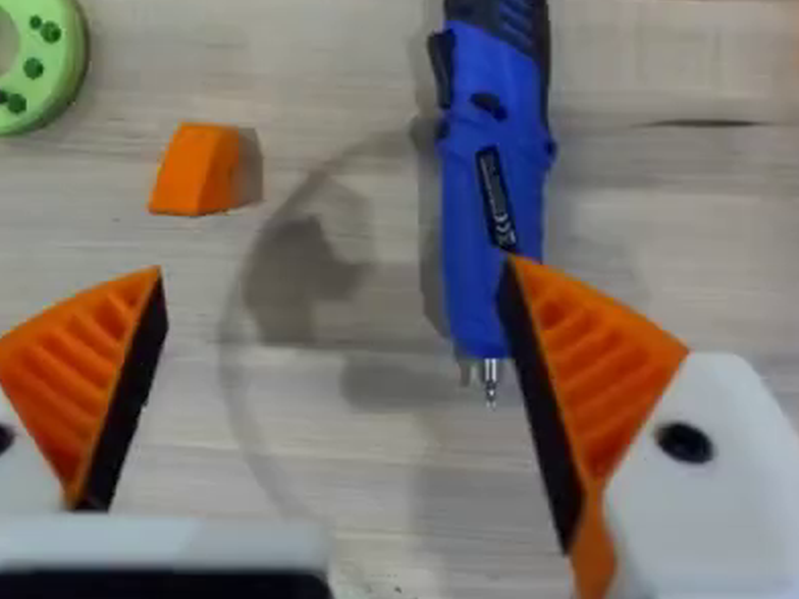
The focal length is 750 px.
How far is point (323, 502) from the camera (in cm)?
38.6
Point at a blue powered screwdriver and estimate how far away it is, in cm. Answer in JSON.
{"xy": [492, 49], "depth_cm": 32.6}
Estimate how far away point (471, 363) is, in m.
0.375
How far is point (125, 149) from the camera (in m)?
0.378
